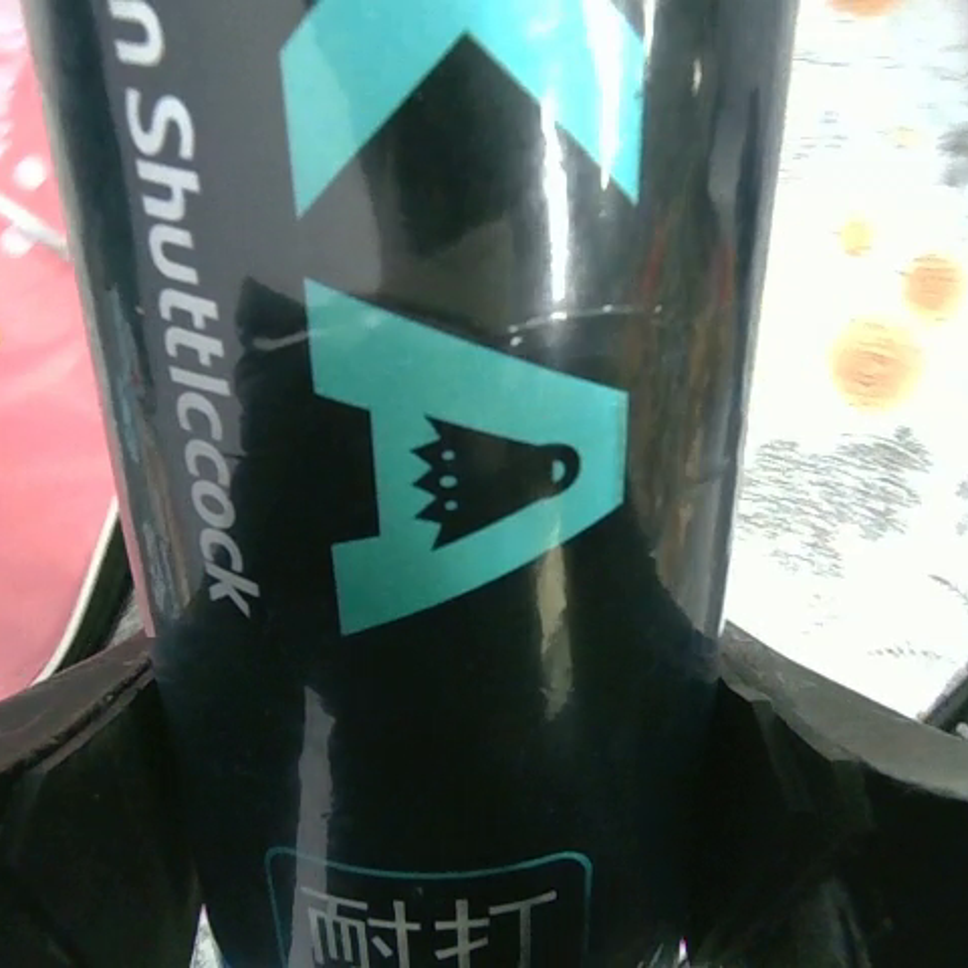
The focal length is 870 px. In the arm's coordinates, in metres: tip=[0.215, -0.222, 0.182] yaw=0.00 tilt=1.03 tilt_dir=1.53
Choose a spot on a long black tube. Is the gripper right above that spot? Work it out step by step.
Long black tube: pixel (422, 200)
Where the gripper would land: (453, 602)
Offset right in the image ≈ -0.008 m
Offset up in the image ≈ 0.022 m
Image right, in the arm's axes = (cos(yaw), sin(yaw)) = (cos(0.00), sin(0.00)) = (1.000, 0.000)
Image up, in the arm's axes = (-sin(yaw), cos(yaw)) = (0.000, 1.000)
Move = offset right · image right + offset up · image up = -0.008 · (1.000, 0.000) + 0.022 · (0.000, 1.000) = (-0.008, 0.022) m
Target = tip + move = (0.215, -0.222) + (-0.008, 0.022) = (0.207, -0.200) m
Distance to move = √((-0.008)² + 0.022²) = 0.023 m
Lined up (within 0.02 m)? 0.023 ≥ 0.02, so no
